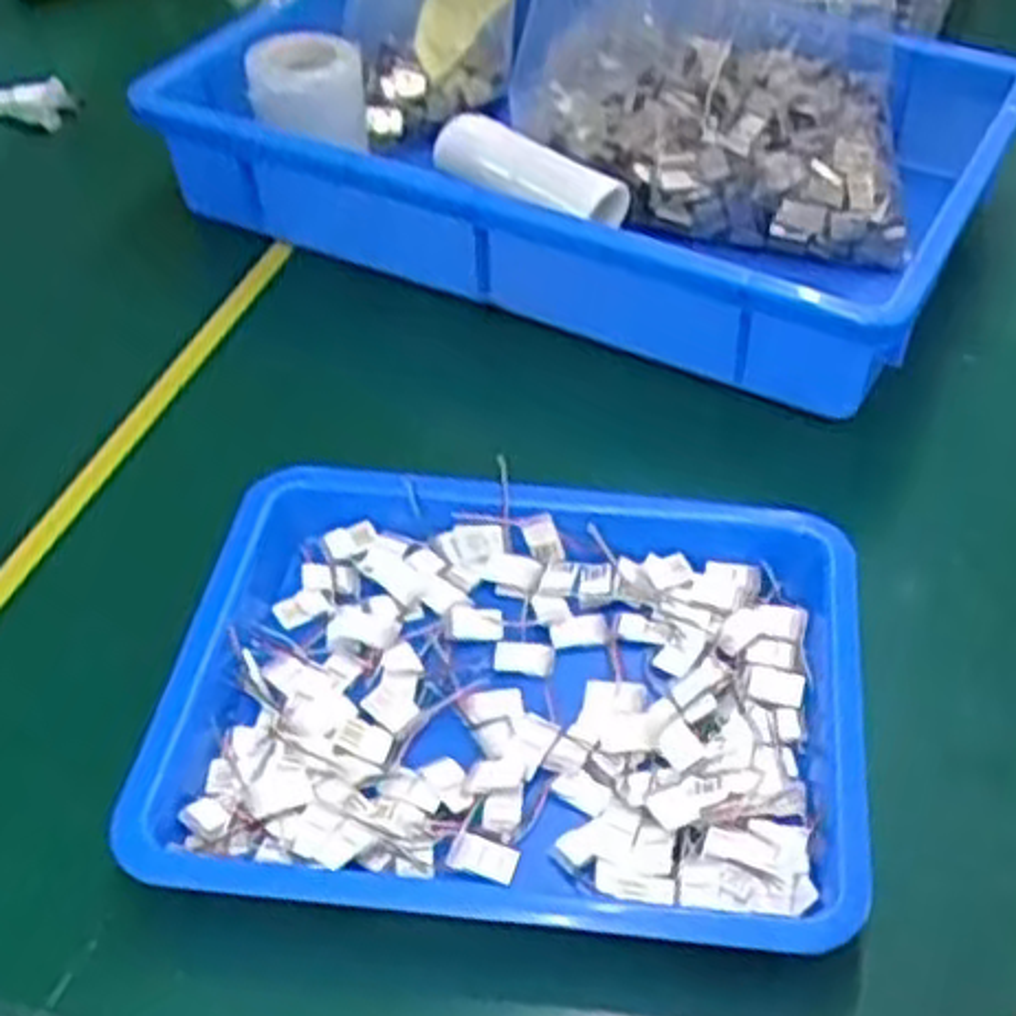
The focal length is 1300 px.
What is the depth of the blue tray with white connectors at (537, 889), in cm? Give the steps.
Edges: (148, 719), (870, 791)
Actual size ≈ 23.4 cm
Apparent size = √((870 − 148)² + (791 − 719)²) = 726 px
Depth = focal length × actual size / apparent size = 1300 × 23.4 / 726 = 41.9 cm
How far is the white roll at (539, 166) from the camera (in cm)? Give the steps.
Edges: (438, 134), (628, 210)
Actual size ≈ 9.9 cm
Apparent size = √((628 − 438)² + (210 − 134)²) = 205 px
Depth = focal length × actual size / apparent size = 1300 × 9.9 / 205 = 62.8 cm
